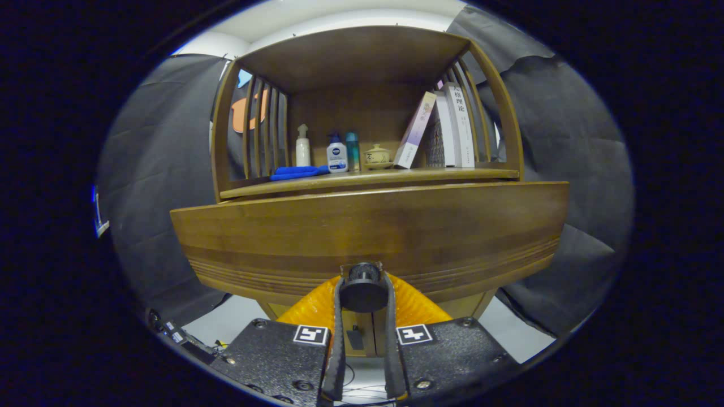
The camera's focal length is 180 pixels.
> Which sits in front relative to the camera, point (262, 252) or the small lidded pot at (376, 155)?
point (262, 252)
> Hey, which is nearer the camera, point (419, 112) or the blue cloth at (298, 172)?
point (419, 112)
> Which of point (332, 208) and point (247, 134) is the camera farther from?
point (247, 134)
> Any idea how far the blue cloth at (298, 172) is from point (419, 112)? (in m) Just the number.
0.354
> Which object lies further away from the lens, point (387, 134) or point (328, 228)?
point (387, 134)
> Guess how far point (280, 100) is from the lens. (in m) Just the number.
0.477
